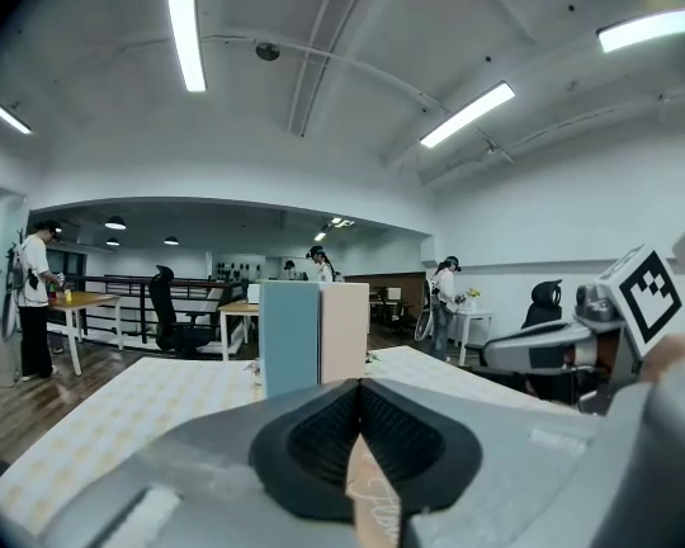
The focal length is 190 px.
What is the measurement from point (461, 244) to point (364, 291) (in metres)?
3.47

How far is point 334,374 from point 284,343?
71mm

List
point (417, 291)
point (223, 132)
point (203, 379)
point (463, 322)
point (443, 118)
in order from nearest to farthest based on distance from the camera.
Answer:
point (203, 379) → point (443, 118) → point (223, 132) → point (463, 322) → point (417, 291)

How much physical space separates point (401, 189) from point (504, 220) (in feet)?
5.92

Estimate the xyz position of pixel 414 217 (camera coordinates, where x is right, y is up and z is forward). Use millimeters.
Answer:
(1306, 1051, 3320)

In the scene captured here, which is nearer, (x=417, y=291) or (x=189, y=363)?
(x=189, y=363)

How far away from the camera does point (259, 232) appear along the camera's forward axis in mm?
5358

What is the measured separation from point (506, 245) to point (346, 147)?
2.95 meters

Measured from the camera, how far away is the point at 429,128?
215.8 cm

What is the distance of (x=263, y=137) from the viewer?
8.093ft

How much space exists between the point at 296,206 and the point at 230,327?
6.520ft

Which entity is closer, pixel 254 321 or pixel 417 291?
pixel 254 321

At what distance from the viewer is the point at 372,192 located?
3068 mm

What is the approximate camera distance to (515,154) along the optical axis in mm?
1898

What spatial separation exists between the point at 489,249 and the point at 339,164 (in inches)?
107.35

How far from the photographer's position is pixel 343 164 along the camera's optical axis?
2.91 m

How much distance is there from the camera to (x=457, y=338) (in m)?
2.98

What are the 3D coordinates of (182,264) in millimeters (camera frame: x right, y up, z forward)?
(-4976, 341, 5043)

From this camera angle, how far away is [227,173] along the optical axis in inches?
92.06

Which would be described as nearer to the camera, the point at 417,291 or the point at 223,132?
the point at 223,132

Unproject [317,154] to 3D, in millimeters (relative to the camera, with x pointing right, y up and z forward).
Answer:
(-405, 1893, 2765)

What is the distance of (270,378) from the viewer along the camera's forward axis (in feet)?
0.57

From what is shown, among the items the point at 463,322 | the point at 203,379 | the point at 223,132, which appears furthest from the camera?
the point at 463,322
